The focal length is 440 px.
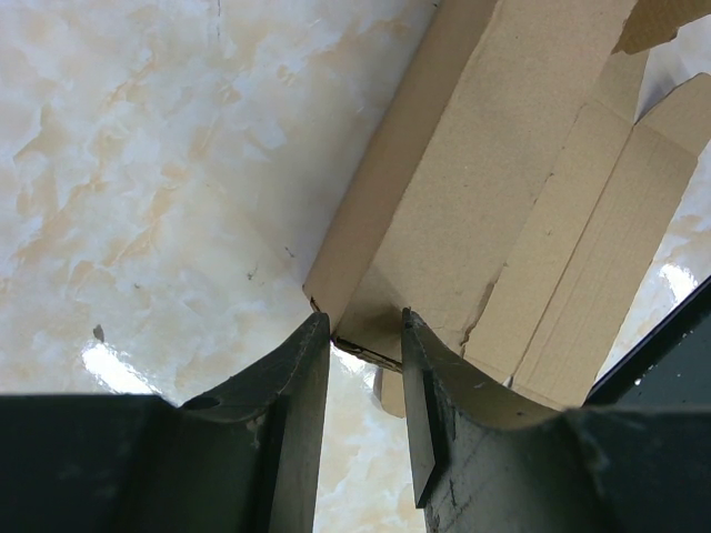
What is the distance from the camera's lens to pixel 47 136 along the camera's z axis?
0.195m

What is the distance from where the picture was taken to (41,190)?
0.197 m

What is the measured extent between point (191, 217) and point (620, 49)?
25.6cm

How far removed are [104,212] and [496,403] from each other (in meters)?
0.201

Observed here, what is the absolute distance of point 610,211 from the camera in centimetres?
26.2

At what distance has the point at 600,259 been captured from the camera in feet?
0.867

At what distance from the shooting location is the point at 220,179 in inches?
8.43

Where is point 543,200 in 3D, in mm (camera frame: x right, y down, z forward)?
(106, -39, 250)

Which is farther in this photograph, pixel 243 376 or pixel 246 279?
pixel 246 279

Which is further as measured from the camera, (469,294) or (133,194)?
(133,194)

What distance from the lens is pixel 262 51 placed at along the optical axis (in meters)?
0.211

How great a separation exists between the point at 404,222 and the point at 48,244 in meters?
0.170

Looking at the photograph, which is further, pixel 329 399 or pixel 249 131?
pixel 329 399

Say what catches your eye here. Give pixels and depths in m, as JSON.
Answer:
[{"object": "box", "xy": [500, 200], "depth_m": 0.152}]

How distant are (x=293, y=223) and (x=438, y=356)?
14.1cm

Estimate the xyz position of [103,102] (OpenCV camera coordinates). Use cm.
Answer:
(-11.9, -7.6, 19.8)

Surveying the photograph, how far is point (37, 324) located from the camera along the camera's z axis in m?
0.203

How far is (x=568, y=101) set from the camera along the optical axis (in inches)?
6.00
